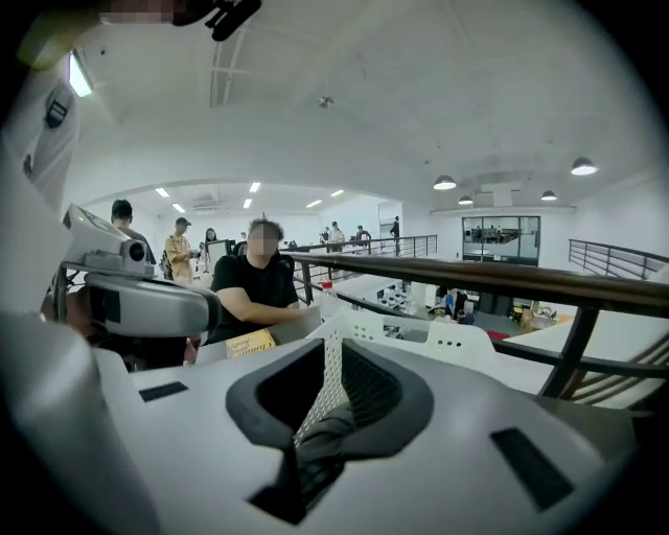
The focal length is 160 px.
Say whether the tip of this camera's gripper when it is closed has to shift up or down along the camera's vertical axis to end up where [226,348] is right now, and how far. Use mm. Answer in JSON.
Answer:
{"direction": "down", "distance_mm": 245}

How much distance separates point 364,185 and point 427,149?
5.751 feet

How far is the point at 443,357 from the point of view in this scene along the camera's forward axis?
0.206m

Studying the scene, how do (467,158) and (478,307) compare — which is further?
(478,307)

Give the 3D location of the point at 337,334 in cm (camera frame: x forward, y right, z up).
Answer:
(26.8, 0.1, -12.9)

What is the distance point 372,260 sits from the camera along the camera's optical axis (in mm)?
648

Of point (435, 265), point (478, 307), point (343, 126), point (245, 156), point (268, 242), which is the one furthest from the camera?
point (478, 307)

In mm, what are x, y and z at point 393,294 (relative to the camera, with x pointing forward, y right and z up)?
(4573, 1729, -942)

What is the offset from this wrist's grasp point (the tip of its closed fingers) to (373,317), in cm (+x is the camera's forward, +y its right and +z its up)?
(16.9, 7.5, -4.6)

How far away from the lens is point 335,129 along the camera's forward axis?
2488mm

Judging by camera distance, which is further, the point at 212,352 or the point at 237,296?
the point at 237,296

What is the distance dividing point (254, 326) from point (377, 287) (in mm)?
3184

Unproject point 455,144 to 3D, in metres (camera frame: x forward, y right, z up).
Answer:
(2.486, 2.633, 2.640)

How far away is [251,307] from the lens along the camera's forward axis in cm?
66.9

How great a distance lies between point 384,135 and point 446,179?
159.4 cm

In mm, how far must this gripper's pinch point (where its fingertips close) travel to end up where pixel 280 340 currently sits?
525

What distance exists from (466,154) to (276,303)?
4.846 m

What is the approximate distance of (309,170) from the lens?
2.576 meters

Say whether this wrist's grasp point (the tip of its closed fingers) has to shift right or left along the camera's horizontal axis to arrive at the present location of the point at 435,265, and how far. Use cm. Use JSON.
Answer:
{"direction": "right", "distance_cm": 30.9}

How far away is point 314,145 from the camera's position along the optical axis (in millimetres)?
2445

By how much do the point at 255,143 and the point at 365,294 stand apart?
3.371 meters

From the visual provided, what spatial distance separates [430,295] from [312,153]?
658.1 cm

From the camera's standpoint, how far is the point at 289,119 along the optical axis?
2051mm

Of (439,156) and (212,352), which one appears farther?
(439,156)

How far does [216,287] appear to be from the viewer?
2.192ft

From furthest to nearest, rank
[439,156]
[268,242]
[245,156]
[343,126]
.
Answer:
[439,156]
[343,126]
[245,156]
[268,242]

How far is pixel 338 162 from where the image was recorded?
2816 millimetres
